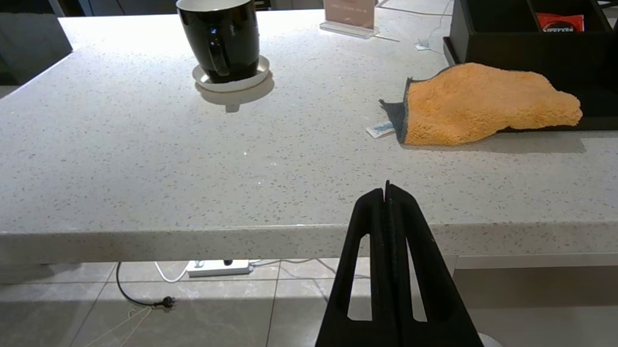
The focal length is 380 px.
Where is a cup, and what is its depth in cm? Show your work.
Position in the image: (222, 38)
Opposite edges: (188, 42), (258, 39)
Span in the image = √((258 − 188)² + (42 − 39)²) = 70 px
Physical span ≈ 8.2 cm
Depth = focal length × physical span ÷ span in the image = 380 × 8.2 ÷ 70 = 44.5 cm
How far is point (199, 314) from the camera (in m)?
1.23
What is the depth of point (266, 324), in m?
1.20
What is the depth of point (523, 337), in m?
0.66
